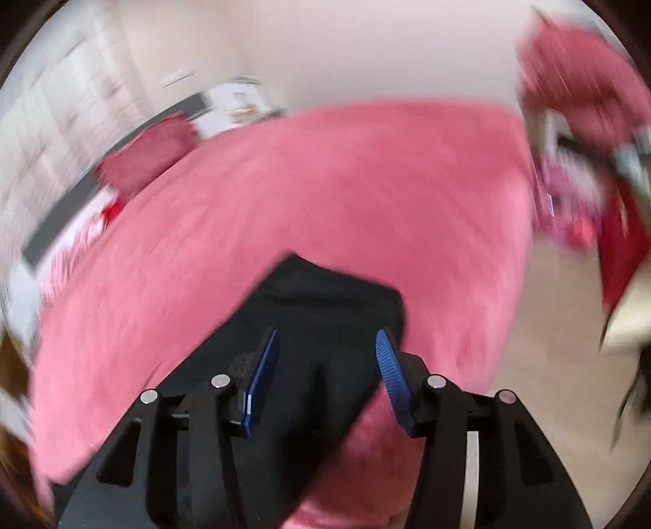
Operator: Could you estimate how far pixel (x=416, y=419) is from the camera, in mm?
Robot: 64 millimetres.
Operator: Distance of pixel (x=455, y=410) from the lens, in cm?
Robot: 6.1 centimetres.
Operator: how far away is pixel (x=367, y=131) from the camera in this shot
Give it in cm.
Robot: 52.1 centimetres.
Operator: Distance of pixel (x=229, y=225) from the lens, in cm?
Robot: 39.4 centimetres.
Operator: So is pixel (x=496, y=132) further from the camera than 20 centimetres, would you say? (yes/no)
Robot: Yes.
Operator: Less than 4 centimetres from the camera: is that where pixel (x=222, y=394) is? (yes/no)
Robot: No.
